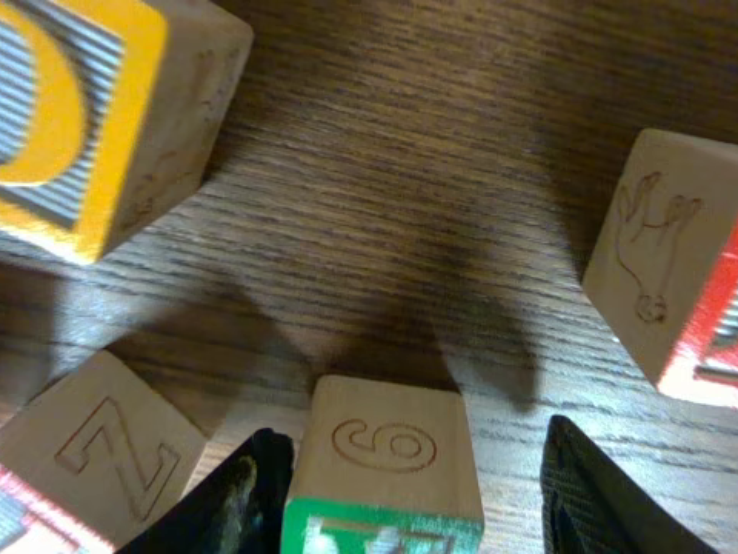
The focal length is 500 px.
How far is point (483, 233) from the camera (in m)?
0.087
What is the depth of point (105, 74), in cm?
4.9
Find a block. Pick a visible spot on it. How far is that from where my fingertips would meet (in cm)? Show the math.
Where the fingertips would meet: at (394, 454), depth ~ 9.5 cm
Block: at (383, 491), depth ~ 7.4 cm
Forward = object depth - fingertip depth = 7.4 - 9.5 = -2.1 cm
Right of the fingertips ~ -0.1 cm
Down from the fingertips ~ -0.2 cm
Total distance = sqrt(forward**2 + right**2 + down**2) = sqrt((-2.1)**2 + (-0.1)**2 + (-0.2)**2) = 2.1 cm
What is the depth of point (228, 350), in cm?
9.8
